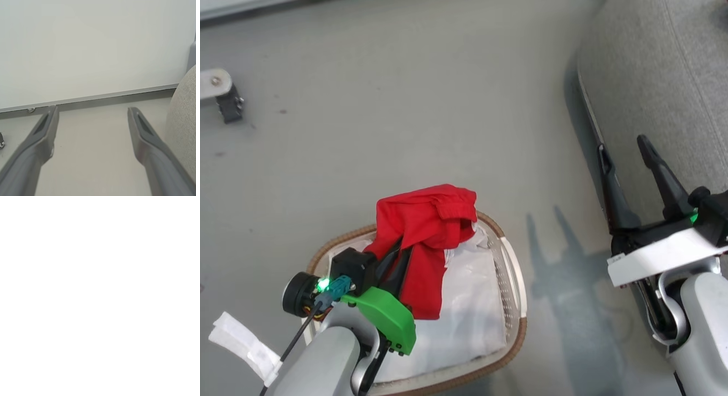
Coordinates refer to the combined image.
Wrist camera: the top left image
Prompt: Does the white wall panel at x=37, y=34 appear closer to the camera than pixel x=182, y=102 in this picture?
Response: no

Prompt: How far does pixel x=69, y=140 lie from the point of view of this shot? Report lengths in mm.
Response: I'd estimate 636 mm.

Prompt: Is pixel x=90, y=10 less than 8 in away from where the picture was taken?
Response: no

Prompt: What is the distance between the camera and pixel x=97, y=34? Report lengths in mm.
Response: Estimated at 527 mm.

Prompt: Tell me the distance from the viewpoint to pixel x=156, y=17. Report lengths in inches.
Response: Approximately 19.7 in.

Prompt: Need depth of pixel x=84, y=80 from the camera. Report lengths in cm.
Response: Pixel x=84, y=80 sits about 63.1 cm away.

